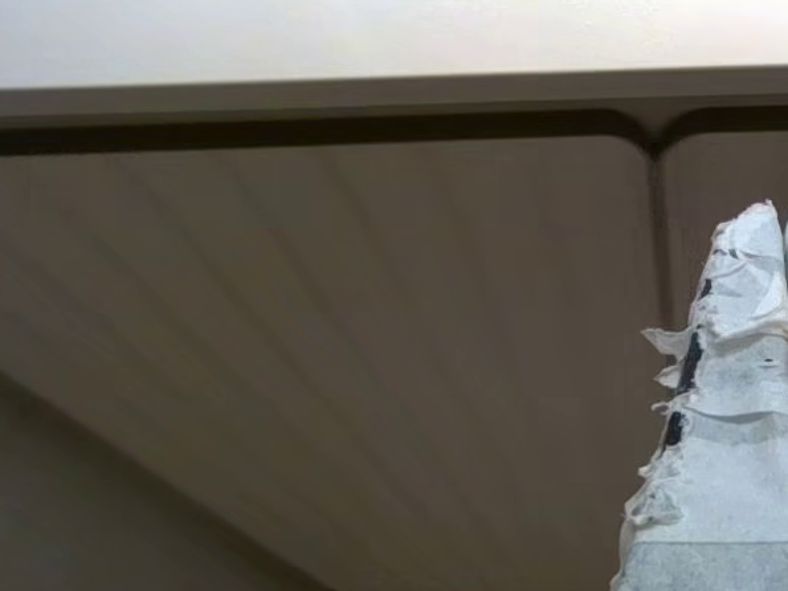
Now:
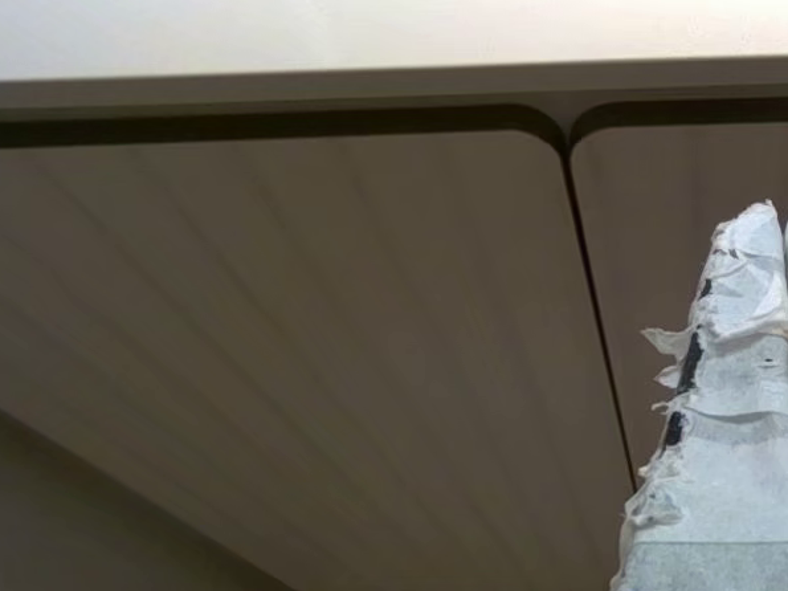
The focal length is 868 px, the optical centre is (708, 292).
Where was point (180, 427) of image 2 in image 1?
[238, 428]
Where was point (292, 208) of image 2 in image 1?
[376, 212]
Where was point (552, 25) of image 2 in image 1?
[649, 31]
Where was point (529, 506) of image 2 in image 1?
[574, 507]
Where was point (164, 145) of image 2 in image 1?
[257, 149]
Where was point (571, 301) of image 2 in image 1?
[642, 304]
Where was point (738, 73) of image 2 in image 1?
out of view
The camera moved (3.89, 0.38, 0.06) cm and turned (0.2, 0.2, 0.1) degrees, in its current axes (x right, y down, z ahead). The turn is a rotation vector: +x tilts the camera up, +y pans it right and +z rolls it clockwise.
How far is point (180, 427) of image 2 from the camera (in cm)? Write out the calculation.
Match in image 1: (238, 428)
Lens distortion: small
Corrected for the turn = (238, 428) rotated by (-0.2, -0.2, -0.1) degrees = (234, 432)
Parallax in x = 234 − 180 = 54 px
Pixels from centre = 234 − 708 = -474 px
Depth = (focal length × move right − pixels from centre × move ahead) / parallax = (868 × 3.89 − (-474) × 0.06) / 54 = (3376.52 − (-28.44)) / 54 = 3404.96 / 54 = 63.1 cm
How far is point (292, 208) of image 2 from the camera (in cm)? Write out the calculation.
Match in image 1: (376, 212)
Lens distortion: small
Corrected for the turn = (376, 212) rotated by (-0.2, -0.2, -0.1) degrees = (372, 216)
Parallax in x = 372 − 292 = 80 px
Pixels from centre = 372 − 708 = -336 px
Depth = (focal length × move right − pixels from centre × move ahead) / parallax = (868 × 3.89 − (-336) × 0.06) / 80 = (3376.52 − (-20.16)) / 80 = 3396.68 / 80 = 42.5 cm
